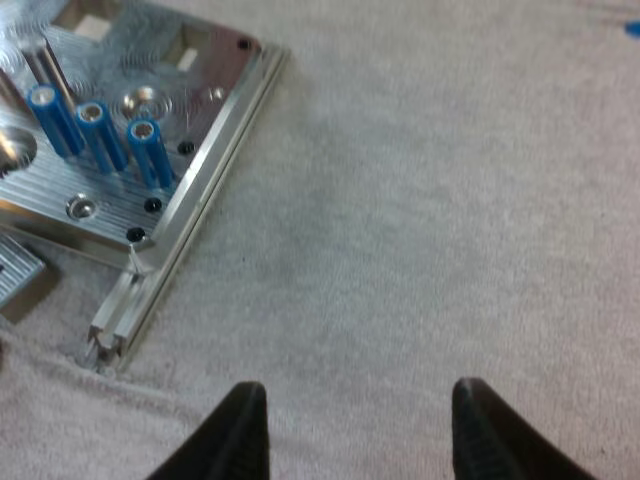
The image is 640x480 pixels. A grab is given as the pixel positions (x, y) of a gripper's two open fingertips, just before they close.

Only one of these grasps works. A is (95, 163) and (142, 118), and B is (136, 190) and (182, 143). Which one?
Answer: B

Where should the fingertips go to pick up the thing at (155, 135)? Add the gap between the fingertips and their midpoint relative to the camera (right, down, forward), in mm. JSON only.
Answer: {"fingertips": [[130, 196], [175, 128]], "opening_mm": 54, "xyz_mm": [-104, -53, 367]}

